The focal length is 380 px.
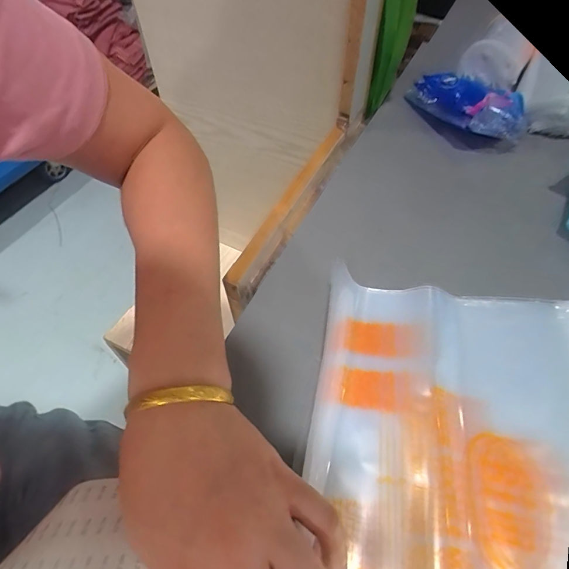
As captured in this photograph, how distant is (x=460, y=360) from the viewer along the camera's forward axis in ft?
1.059

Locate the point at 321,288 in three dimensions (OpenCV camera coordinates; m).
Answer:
(0.031, 0.004, 0.319)

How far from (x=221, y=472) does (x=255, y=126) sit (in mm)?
538

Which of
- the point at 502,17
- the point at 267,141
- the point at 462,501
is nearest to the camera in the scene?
the point at 462,501

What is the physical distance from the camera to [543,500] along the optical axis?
0.223 meters

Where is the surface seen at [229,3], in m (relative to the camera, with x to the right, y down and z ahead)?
(-0.070, -0.355, 0.482)

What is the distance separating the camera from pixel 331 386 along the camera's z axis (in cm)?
27.4

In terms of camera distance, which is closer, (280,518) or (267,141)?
(280,518)

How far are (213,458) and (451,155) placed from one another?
1.404 ft

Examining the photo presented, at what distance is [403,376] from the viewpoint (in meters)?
0.270

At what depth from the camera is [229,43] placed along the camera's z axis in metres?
0.514

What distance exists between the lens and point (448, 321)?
1.032 feet

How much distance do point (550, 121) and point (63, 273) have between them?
4.538 ft

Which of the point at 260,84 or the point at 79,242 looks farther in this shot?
the point at 79,242

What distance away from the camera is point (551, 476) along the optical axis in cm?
23.0

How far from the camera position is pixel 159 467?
18.3 centimetres

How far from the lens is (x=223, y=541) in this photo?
16.7 centimetres

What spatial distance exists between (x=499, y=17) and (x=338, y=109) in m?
0.227

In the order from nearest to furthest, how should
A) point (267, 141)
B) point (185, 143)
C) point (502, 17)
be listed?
point (185, 143), point (502, 17), point (267, 141)

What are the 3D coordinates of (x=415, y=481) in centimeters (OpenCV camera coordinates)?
(7.9, 11.8, 22.8)

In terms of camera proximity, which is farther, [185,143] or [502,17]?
[502,17]

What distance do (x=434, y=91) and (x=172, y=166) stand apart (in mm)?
366

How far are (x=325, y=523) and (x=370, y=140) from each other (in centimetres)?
42.5
